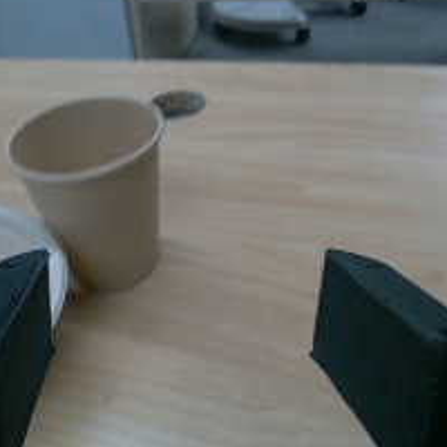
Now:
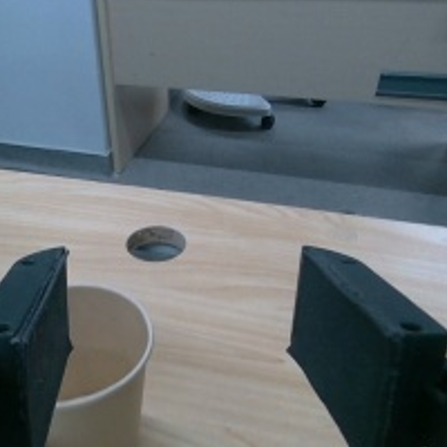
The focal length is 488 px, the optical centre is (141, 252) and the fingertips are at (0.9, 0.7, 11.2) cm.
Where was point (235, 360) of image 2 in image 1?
[255, 190]
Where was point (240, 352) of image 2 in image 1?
[261, 183]
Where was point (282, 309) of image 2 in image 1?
[303, 147]
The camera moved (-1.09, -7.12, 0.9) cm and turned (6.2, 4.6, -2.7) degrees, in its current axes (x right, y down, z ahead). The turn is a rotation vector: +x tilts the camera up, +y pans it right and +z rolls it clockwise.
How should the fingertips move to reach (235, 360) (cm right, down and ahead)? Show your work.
In image 1: (255, 190)
Lens distortion: small
Corrected for the turn = (255, 190) rotated by (-6.2, -4.6, 2.7) degrees = (215, 248)
Shift in y = 248 - 360 = -112 px
Pixels from centre = 248 - 252 = -4 px
Depth = (focal length * move down - pixels from centre * move ahead) / shift = (488 * (-7.12) - (-4) * 0.9) / (-112) = (-3474.56 - (-3.6)) / (-112) = -3470.96 / (-112) = 31.0 cm
Right of the camera = (x - centre x) * depth / focal length = (235 - 141) * 31.0 / 488 = 6.0 cm
Down from the camera = (y - centre y) * depth / focal length = (360 - 252) * 31.0 / 488 = 6.9 cm
From the fingertips = (right, down, depth) - fingertips = (6.0, 6.9, 31.0) - (0.9, 0.7, 11.2) = (5.1, 6.2, 19.8) cm
Between the fingers? no
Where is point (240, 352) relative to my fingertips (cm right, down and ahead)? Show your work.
In image 1: (261, 183)
Lens distortion: small
Corrected for the turn = (261, 183) rotated by (-6.2, -4.6, 2.7) degrees = (221, 242)
Shift in y = 242 - 352 = -110 px
Pixels from centre = 242 - 252 = -10 px
Depth = (focal length * move down - pixels from centre * move ahead) / shift = (488 * (-7.12) - (-10) * 0.9) / (-110) = (-3474.56 - (-9)) / (-110) = -3465.56 / (-110) = 31.5 cm
Right of the camera = (x - centre x) * depth / focal length = (240 - 141) * 31.5 / 488 = 6.4 cm
Down from the camera = (y - centre y) * depth / focal length = (352 - 252) * 31.5 / 488 = 6.5 cm
From the fingertips = (right, down, depth) - fingertips = (6.4, 6.5, 31.5) - (0.9, 0.7, 11.2) = (5.5, 5.8, 20.3) cm
Between the fingers? no
